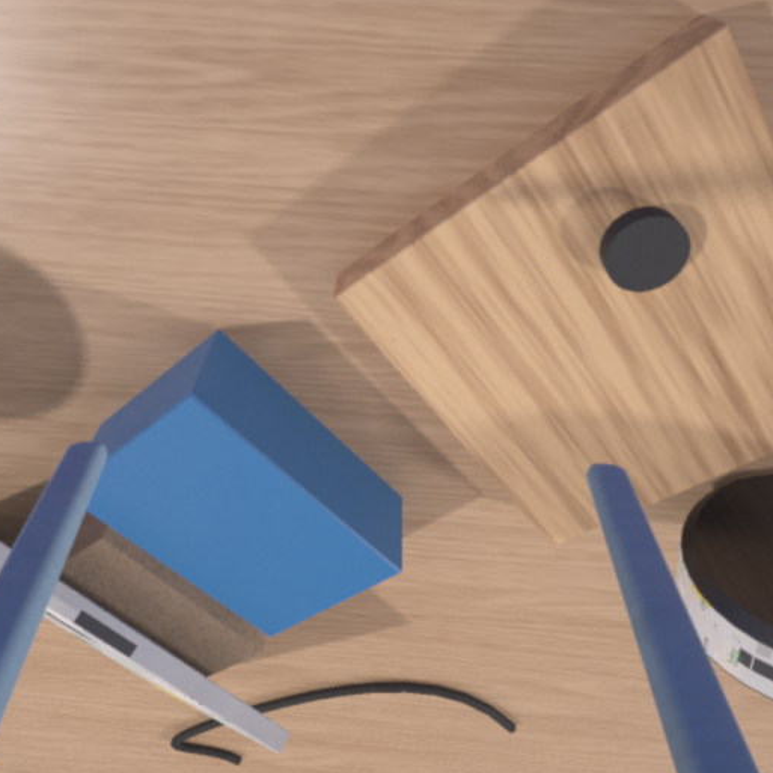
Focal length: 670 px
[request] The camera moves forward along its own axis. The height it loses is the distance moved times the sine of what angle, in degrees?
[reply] approx. 55°
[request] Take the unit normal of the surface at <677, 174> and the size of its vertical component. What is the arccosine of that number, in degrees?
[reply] approx. 0°
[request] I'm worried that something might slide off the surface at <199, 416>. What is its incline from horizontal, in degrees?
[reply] approx. 1°
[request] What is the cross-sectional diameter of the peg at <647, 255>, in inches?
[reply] approx. 0.9 inches
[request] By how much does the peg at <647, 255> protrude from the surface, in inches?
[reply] approx. 0.3 inches
